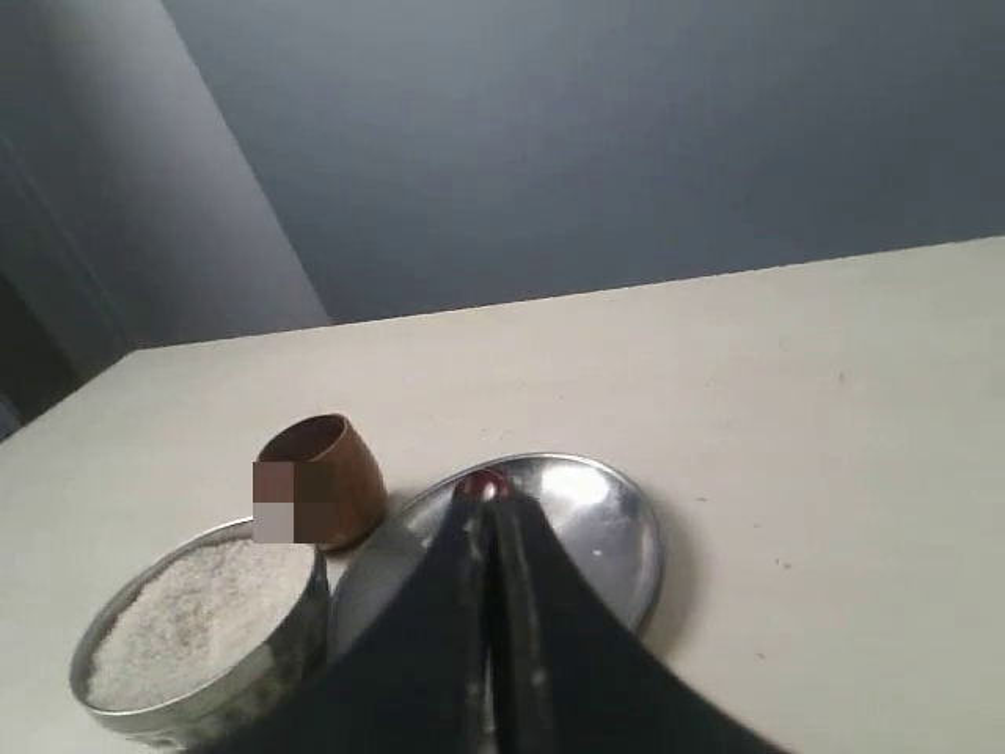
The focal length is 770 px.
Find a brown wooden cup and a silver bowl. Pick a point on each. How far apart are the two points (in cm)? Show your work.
Brown wooden cup: at (319, 470), depth: about 50.9 cm
Silver bowl: at (197, 718), depth: about 37.2 cm
Offset across the image: about 9.9 cm
Depth offset = 50.9 - 37.2 = 13.7 cm
Total distance = sqrt(offset across the image^2 + depth offset^2) = sqrt(9.9^2 + 13.7^2) = 16.9 cm
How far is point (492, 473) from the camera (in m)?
0.522
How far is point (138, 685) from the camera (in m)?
0.395
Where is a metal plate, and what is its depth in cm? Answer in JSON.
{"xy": [602, 517], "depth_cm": 46.8}
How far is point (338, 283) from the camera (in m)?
1.206
